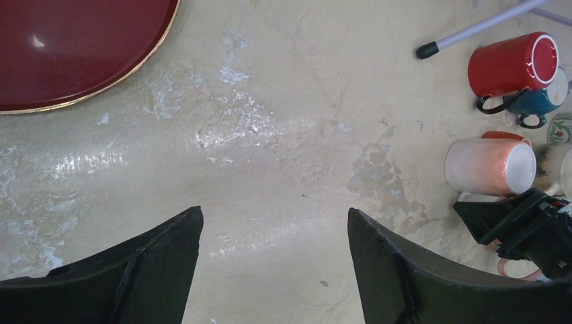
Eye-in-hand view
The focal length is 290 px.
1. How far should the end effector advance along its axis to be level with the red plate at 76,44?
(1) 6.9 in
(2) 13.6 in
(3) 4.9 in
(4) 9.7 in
1
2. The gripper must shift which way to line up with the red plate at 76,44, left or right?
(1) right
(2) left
2
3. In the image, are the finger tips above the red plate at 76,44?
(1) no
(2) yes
1
